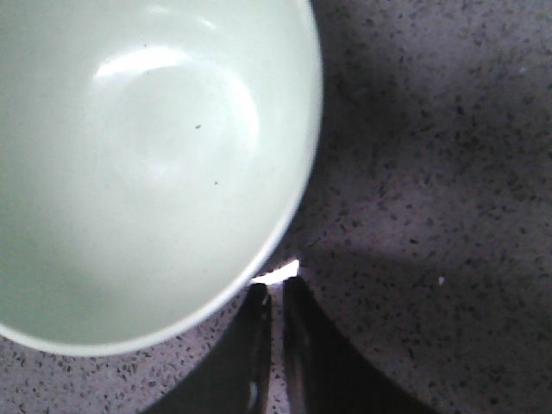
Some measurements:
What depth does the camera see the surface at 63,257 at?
14 centimeters.
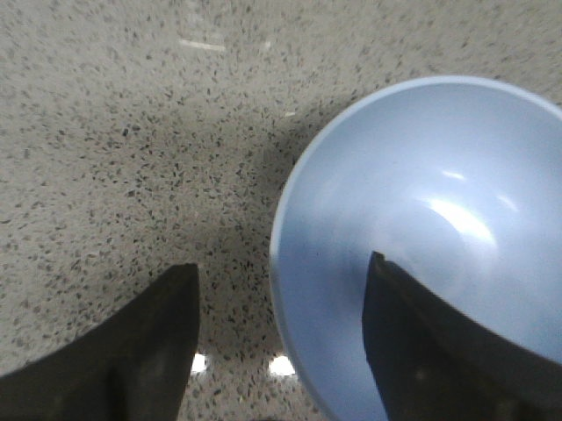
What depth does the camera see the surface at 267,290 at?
19 centimeters.
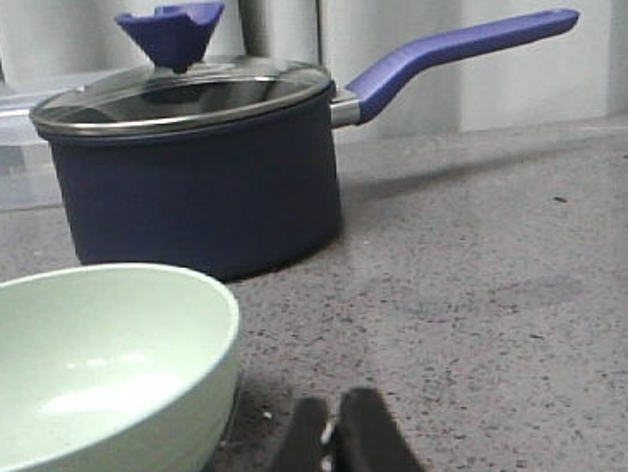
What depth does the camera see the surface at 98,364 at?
33 centimeters.
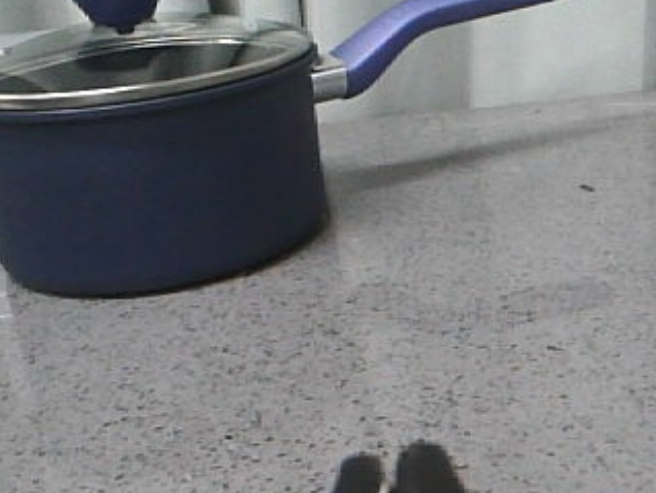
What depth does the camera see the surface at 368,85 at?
51 centimeters.
